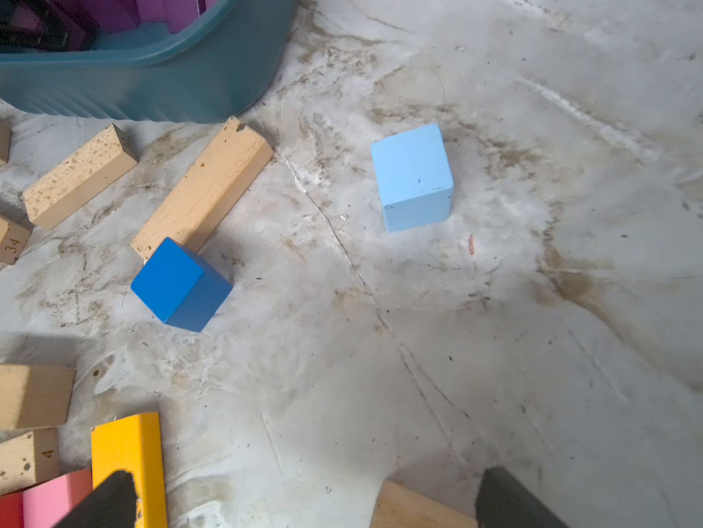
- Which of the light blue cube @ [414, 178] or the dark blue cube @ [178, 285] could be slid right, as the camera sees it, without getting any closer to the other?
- The light blue cube.
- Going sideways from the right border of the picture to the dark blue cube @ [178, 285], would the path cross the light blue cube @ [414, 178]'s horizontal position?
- Yes.
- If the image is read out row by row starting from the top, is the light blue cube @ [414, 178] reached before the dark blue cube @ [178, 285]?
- Yes.
